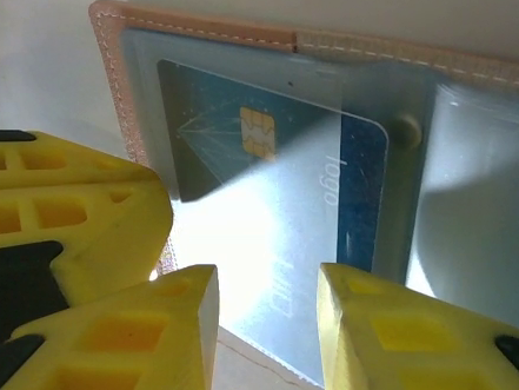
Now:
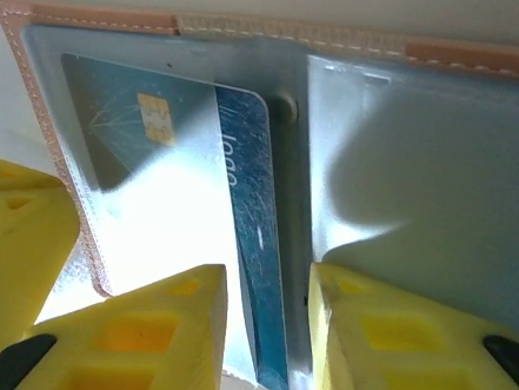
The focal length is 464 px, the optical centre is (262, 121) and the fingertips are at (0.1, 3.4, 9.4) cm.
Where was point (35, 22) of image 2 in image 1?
[133, 27]
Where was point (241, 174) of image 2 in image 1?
[346, 197]
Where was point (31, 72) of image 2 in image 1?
[119, 74]
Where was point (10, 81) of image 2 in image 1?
[86, 75]
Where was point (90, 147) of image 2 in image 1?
[175, 151]
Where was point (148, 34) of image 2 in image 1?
[264, 49]
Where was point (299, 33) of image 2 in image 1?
[437, 60]
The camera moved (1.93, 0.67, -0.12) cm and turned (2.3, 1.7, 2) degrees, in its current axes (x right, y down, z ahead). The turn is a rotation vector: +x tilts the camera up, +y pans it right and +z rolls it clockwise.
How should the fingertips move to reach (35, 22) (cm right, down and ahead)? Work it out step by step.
Match in image 1: (133, 27)
Lens distortion: small
Without the rotation = (133, 27) rotated by (-2.3, -1.7, -2) degrees = (116, 50)
Disparity in x = 116 − 35 = 81 px
Pixels from centre = 116 − 262 = -146 px
Depth = (focal length × move right − pixels from centre × move ahead) / disparity = (464 × 1.93 − (-146) × (-0.12)) / 81 = (895.52 − 17.52) / 81 = 878 / 81 = 10.8 cm
Right of the camera = (x − centre x) × depth / focal length = (35 − 262) × 10.8 / 464 = -5.3 cm
Down from the camera = (y − centre y) × depth / focal length = (22 − 121) × 10.8 / 464 = -2.3 cm
From the fingertips = (right, down, depth) − fingertips = (-5.3, -2.3, 10.8) − (0.1, 3.4, 9.4) = (-5.4, -5.7, 1.4) cm
Between the fingers? no
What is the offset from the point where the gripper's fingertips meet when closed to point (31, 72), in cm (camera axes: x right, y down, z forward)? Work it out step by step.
Match in image 1: (119, 74)
Lens distortion: small
Without the rotation = (119, 74) rotated by (-2.3, -1.7, -2) degrees = (103, 98)
Disparity in x = 103 − 31 = 72 px
Pixels from centre = 103 − 262 = -159 px
Depth = (focal length × move right − pixels from centre × move ahead) / disparity = (464 × 1.93 − (-159) × (-0.12)) / 72 = (895.52 − 19.08) / 72 = 876.44 / 72 = 12.2 cm
Right of the camera = (x − centre x) × depth / focal length = (31 − 262) × 12.2 / 464 = -6.1 cm
Down from the camera = (y − centre y) × depth / focal length = (72 − 121) × 12.2 / 464 = -1.3 cm
From the fingertips = (right, down, depth) − fingertips = (-6.1, -1.3, 12.2) − (0.1, 3.4, 9.4) = (-6.2, -4.7, 2.8) cm
Between the fingers? no
